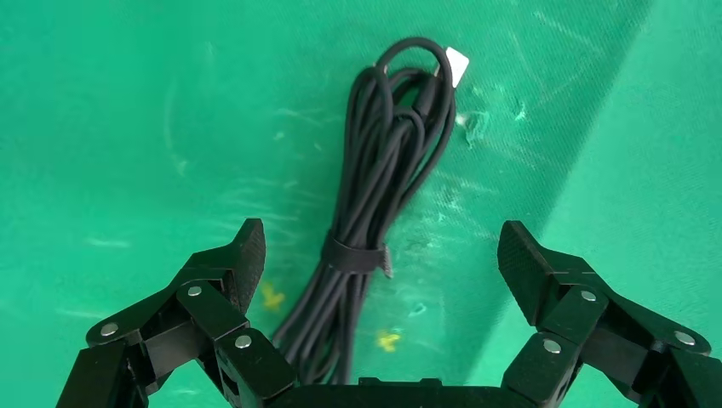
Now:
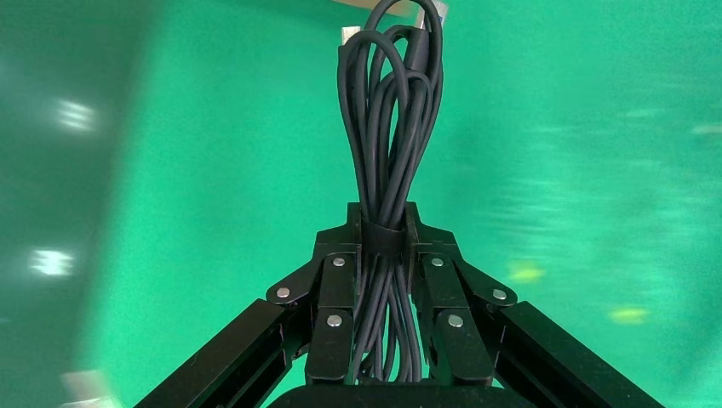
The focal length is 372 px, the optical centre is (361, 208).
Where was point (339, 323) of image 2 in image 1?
on the gripper
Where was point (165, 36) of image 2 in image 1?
out of view
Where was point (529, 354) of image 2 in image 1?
on the gripper
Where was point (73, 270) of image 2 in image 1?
out of view
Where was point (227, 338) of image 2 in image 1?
on the gripper
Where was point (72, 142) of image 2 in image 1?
out of view
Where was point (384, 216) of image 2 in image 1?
moved
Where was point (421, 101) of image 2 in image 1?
moved
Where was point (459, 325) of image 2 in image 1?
on the gripper
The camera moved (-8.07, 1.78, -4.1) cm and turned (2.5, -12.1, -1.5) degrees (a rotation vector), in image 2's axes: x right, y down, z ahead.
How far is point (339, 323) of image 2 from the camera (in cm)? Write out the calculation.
In image 1: it moves with the camera, so can't triangulate
Estimated depth ≈ 9.3 cm
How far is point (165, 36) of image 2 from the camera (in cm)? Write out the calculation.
In image 1: out of view, so can't triangulate
Estimated depth ≈ 24.6 cm
